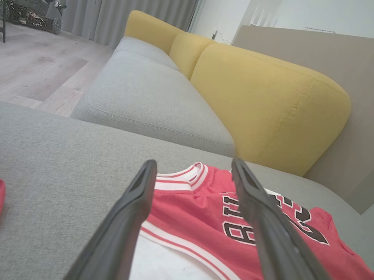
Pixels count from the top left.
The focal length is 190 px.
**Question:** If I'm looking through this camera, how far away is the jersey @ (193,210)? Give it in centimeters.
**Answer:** 23.0 centimeters

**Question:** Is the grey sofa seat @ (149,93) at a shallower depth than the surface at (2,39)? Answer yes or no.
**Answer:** yes

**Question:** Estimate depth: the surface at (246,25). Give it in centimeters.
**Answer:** 168.8 centimeters

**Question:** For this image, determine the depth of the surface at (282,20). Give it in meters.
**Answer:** 1.584 meters

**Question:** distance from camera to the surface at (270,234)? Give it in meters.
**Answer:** 0.064 meters

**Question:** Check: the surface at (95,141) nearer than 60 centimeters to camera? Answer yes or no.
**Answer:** yes

